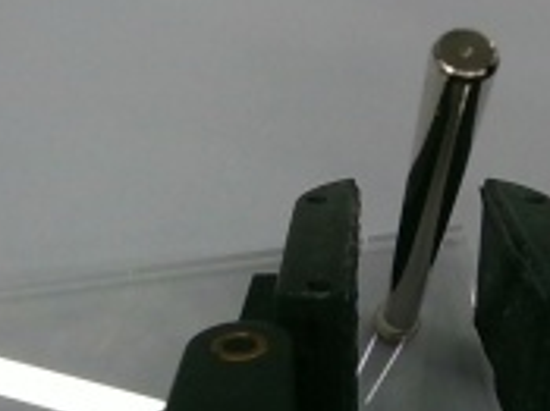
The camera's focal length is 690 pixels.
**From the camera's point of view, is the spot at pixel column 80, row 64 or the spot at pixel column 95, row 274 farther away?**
The spot at pixel column 80, row 64 is the farther one.

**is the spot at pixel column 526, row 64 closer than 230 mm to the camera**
Yep

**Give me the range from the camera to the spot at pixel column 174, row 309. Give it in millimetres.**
Around 119 mm.

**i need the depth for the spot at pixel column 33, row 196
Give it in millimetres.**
Around 130 mm.

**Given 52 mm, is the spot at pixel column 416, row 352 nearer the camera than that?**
Nope

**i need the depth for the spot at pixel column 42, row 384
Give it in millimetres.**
114 mm or so.

